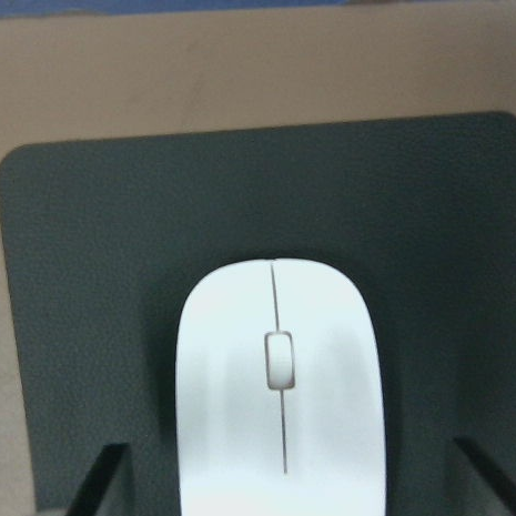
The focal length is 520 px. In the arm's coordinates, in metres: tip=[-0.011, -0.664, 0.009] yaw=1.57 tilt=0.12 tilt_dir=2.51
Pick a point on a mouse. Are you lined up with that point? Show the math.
Mouse: at (281, 437)
Where the gripper would land: (285, 452)
Gap right in the image ≈ -0.004 m
Gap up in the image ≈ 0.011 m
Image right, in the arm's axes = (cos(yaw), sin(yaw)) = (cos(1.57), sin(1.57)) = (0.001, 1.000)
Image up, in the arm's axes = (-sin(yaw), cos(yaw)) = (-1.000, 0.001)
Move = gap right × image right + gap up × image up = -0.004 × (0.001, 1.000) + 0.011 × (-1.000, 0.001) = (-0.011, -0.004) m
Target = tip + move = (-0.011, -0.664) + (-0.011, -0.004) = (-0.022, -0.668) m
Distance to move = √((-0.011)² + (-0.004)²) = 0.012 m
Lined up (within 0.02 m)? 0.012 < 0.02, so yes
